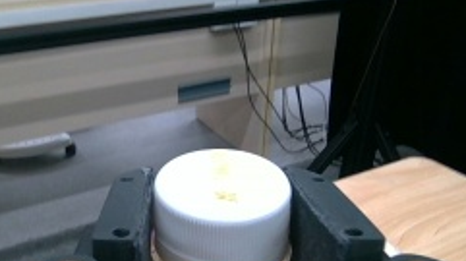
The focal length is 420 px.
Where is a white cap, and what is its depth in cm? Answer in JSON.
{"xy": [221, 188], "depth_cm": 8.7}
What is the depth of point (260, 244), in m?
0.080
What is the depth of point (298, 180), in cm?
9.4
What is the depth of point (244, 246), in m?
0.079
